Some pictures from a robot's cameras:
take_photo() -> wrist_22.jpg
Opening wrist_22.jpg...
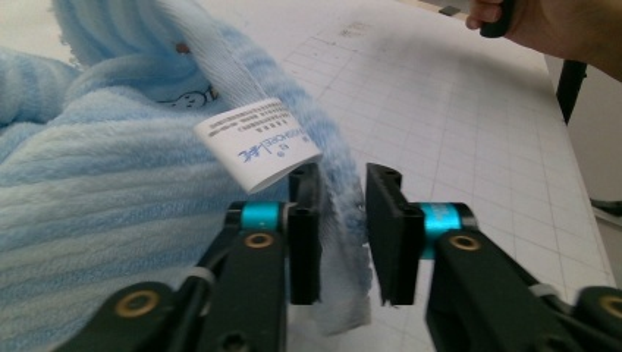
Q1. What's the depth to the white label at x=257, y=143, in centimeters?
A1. 9.8

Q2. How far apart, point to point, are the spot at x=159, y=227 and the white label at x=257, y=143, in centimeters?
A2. 4.0

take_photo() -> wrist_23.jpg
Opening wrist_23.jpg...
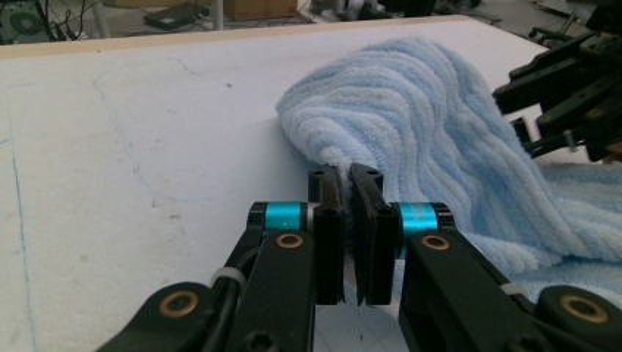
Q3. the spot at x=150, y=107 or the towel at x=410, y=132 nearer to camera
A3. towel at x=410, y=132

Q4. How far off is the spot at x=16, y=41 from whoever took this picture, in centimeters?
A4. 117.8

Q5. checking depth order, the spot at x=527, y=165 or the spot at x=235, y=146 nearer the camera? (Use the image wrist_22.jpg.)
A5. spot at x=235, y=146

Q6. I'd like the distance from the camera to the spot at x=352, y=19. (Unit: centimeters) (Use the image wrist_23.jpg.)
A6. 232.3

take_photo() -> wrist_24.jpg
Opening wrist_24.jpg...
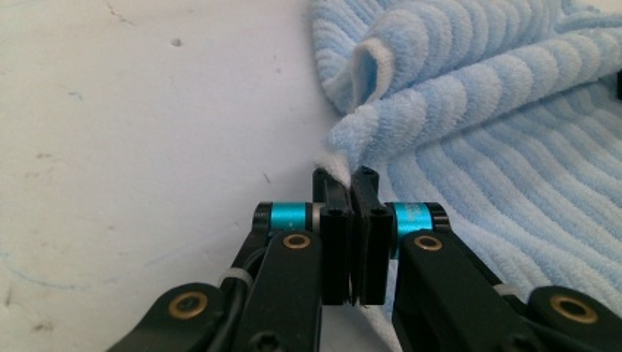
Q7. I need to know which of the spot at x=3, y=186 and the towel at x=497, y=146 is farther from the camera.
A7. towel at x=497, y=146

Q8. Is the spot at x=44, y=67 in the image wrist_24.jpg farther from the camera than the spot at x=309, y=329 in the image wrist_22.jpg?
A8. yes

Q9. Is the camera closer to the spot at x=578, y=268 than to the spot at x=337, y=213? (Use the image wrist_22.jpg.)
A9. no

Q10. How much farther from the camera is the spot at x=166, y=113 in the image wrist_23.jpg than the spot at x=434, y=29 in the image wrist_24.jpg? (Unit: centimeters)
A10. 9.4

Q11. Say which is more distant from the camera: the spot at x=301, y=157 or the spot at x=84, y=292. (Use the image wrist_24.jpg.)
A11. spot at x=301, y=157

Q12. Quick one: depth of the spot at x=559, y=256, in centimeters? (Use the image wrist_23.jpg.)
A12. 16.8

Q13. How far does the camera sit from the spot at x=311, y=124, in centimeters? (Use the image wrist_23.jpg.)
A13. 15.6

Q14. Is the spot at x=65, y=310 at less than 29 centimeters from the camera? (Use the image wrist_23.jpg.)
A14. yes

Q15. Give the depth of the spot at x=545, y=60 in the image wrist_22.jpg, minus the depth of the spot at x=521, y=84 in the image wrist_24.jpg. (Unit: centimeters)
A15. 21.1

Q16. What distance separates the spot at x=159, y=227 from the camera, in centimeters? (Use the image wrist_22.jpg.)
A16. 9.8

